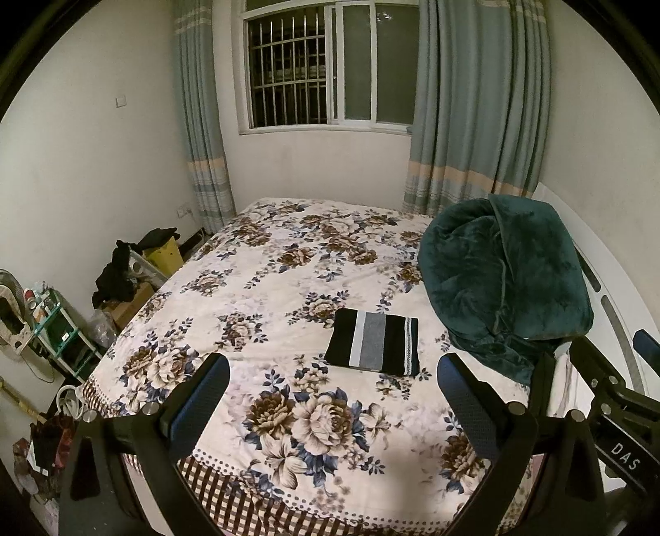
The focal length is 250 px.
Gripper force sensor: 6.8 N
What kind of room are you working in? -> I'm in a bedroom.
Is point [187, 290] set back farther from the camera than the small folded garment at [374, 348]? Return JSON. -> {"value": true}
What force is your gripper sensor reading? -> My gripper force sensor is reading 6.8 N.
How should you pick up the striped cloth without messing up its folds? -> I should grip all of its folded layers together and lift it gently, keeping it level.
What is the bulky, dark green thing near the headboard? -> It looks like a thick, soft blanket that has been bundled up.
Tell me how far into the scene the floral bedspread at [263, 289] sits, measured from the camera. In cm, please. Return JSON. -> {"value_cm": 104.4}
